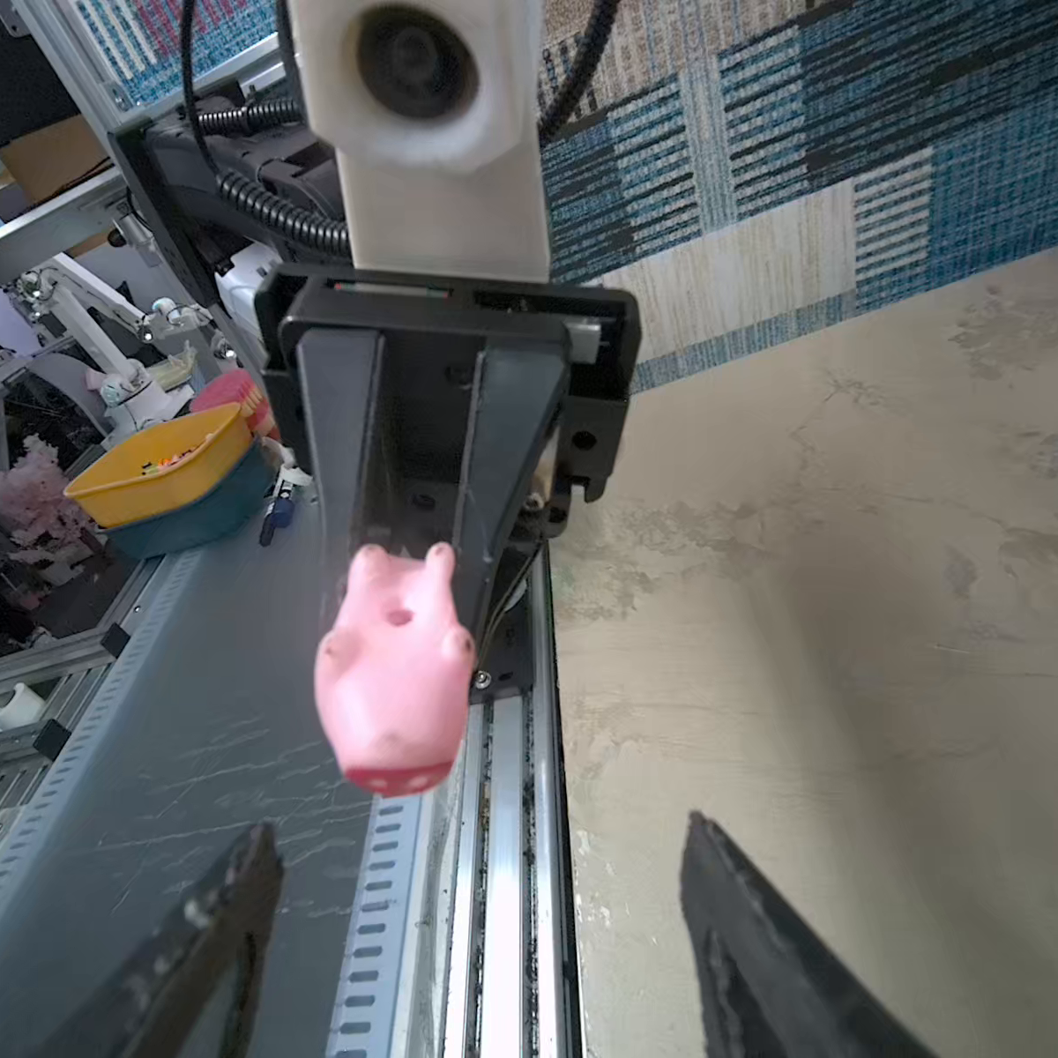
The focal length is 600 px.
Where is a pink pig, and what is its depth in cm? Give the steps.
Pixel: (392, 666)
Edges: (394, 557), (394, 794)
Size in pixels = 794 - 557 = 237 px
Real size ≈ 4.1 cm
Depth = focal length * real size / size in pixels = 600 * 4.1 / 237 = 10.4 cm
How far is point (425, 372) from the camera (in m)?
0.15
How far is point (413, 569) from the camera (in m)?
0.12
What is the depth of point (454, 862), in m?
0.36
